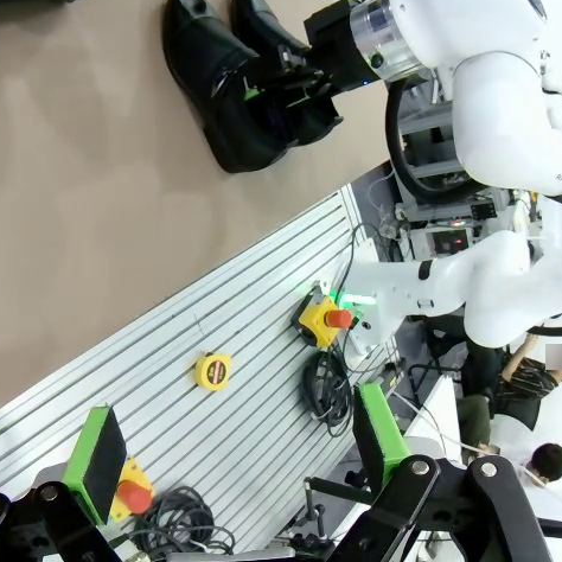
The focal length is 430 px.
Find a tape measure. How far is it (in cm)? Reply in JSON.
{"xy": [214, 366], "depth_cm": 69.0}
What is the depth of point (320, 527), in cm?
74.4
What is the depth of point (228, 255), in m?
0.556
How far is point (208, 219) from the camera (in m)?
0.535
